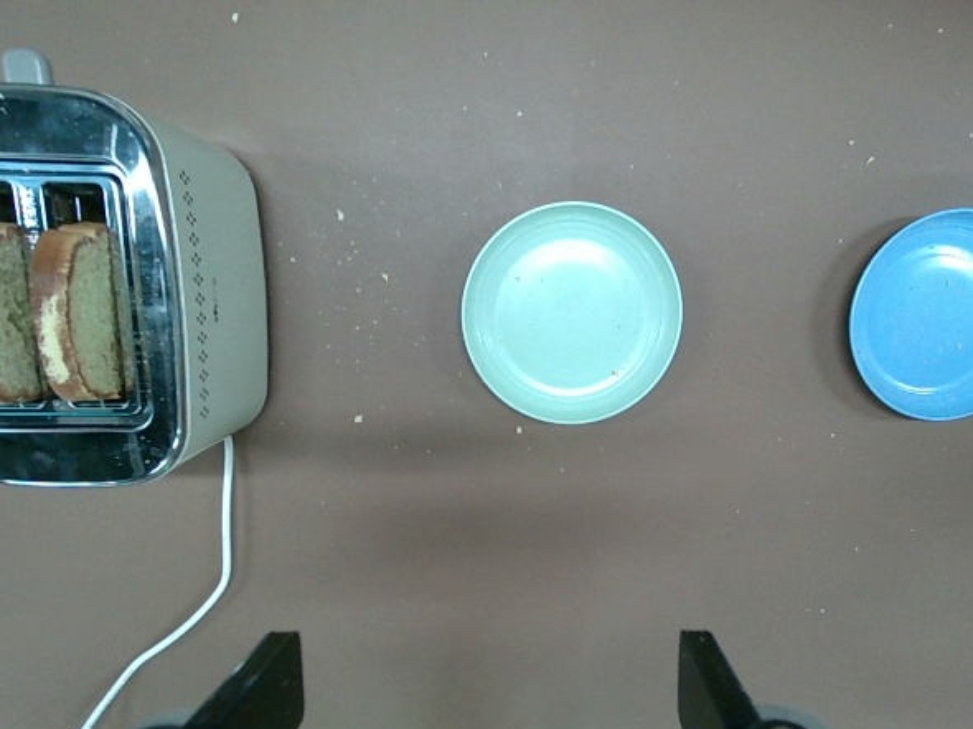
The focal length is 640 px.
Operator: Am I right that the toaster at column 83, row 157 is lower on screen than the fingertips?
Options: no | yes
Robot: no
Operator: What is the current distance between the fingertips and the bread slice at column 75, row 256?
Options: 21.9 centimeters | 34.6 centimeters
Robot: 34.6 centimeters
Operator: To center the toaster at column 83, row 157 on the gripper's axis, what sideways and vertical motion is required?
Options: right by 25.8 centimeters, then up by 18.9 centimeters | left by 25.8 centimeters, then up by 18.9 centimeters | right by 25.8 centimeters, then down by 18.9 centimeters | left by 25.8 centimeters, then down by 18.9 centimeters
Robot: left by 25.8 centimeters, then up by 18.9 centimeters
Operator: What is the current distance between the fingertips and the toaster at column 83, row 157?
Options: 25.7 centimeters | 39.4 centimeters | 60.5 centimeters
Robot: 39.4 centimeters
